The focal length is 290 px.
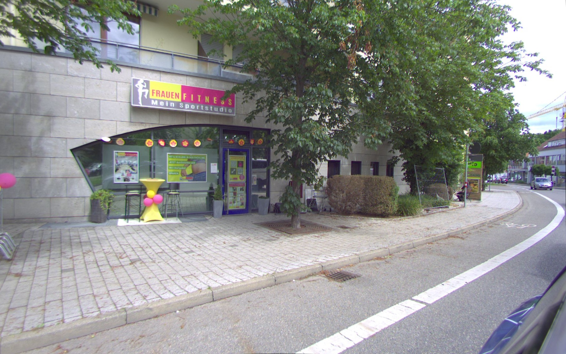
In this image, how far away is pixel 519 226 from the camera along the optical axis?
9318mm

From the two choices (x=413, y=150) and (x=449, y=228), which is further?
(x=413, y=150)

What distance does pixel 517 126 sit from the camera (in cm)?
2815

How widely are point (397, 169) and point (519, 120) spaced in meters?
22.8

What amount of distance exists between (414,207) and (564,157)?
69.6 m

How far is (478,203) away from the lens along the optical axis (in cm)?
1631

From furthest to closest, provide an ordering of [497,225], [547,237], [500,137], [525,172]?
[525,172] > [500,137] > [497,225] > [547,237]

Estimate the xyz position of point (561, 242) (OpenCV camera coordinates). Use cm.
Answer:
(666, 155, 690)

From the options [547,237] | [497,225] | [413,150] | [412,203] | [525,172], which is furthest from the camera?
[525,172]

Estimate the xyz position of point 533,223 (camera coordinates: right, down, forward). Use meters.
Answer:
(8.67, 1.63, 9.97)

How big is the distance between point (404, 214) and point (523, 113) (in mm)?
26657

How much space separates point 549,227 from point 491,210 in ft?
14.3

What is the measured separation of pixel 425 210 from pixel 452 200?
7433 millimetres

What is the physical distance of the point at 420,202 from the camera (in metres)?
11.9

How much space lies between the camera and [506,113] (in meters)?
28.3

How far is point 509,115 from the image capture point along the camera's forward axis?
28040 mm

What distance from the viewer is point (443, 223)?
9725 millimetres

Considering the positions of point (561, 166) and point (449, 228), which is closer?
point (449, 228)

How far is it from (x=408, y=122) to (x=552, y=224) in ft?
18.3

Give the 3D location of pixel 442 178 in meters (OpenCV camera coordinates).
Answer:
(9.40, 0.29, 16.88)

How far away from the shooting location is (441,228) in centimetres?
847

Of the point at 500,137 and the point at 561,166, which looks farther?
the point at 561,166

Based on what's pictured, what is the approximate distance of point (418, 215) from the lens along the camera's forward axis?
441 inches
